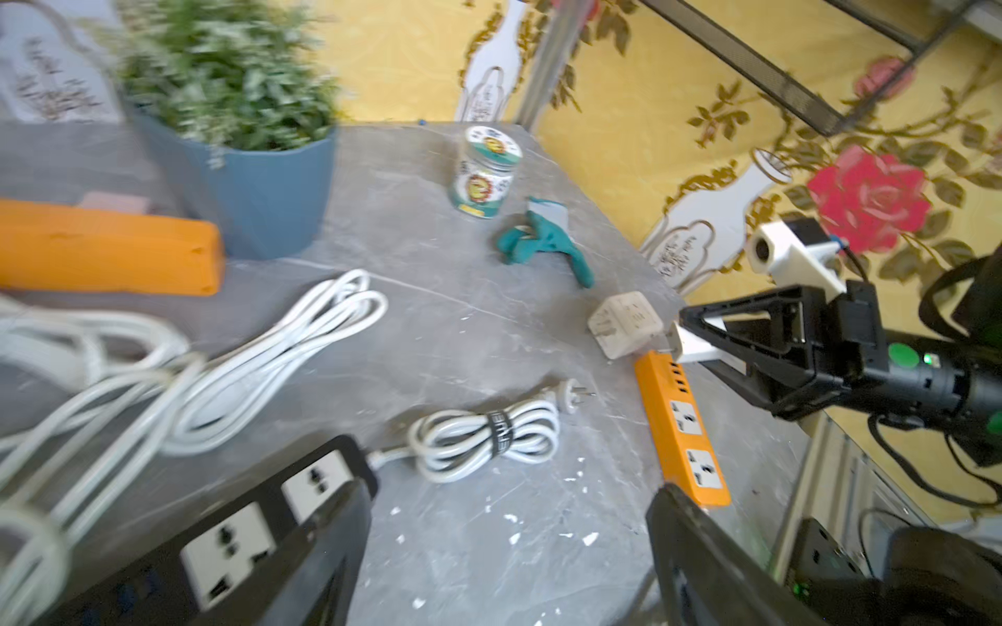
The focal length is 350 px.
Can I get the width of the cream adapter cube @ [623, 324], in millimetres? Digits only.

77

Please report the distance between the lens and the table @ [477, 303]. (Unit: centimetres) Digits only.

40.4

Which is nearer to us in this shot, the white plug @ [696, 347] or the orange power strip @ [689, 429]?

white plug

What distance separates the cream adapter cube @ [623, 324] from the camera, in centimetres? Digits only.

40.0

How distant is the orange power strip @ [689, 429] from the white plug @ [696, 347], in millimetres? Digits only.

178

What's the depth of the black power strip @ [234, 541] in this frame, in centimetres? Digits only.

19.6

